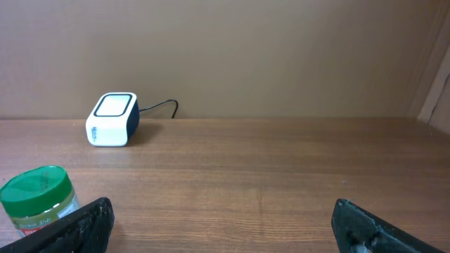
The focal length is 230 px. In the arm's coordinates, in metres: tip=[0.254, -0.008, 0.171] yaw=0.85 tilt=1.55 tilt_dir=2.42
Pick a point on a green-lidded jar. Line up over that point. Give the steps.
Green-lidded jar: pixel (38, 196)
Going straight down, the gripper lands: below the picture
Offset right in the picture ≈ -0.204 m
Offset up in the picture ≈ 0.119 m
Picture right, in the arm's axes = (cos(yaw), sin(yaw)) = (cos(0.85), sin(0.85)) = (0.660, 0.751)
Picture up, in the arm's axes = (-sin(yaw), cos(yaw)) = (-0.751, 0.660)
Move = offset right × picture right + offset up × picture up = -0.204 × (0.660, 0.751) + 0.119 × (-0.751, 0.660) = (-0.224, -0.075) m
New position = tip + move = (0.254, -0.008) + (-0.224, -0.075) = (0.030, -0.083) m
Distance to move = √((-0.224)² + (-0.075)²) = 0.236 m
Lined up already (within 0.02 m)? 0.236 ≥ 0.02, so no
